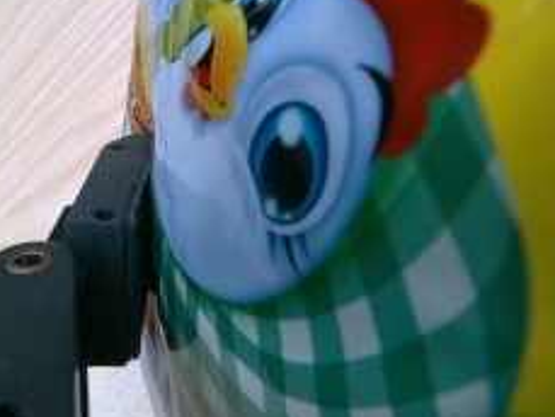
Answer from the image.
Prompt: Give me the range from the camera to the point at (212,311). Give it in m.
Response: 0.066 m

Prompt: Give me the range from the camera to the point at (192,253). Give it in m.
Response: 0.067 m

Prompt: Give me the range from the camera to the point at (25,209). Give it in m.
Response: 0.196 m

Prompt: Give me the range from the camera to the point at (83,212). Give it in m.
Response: 0.066 m

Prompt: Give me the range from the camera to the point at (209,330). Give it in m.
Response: 0.067 m

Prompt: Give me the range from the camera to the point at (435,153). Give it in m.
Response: 0.045 m

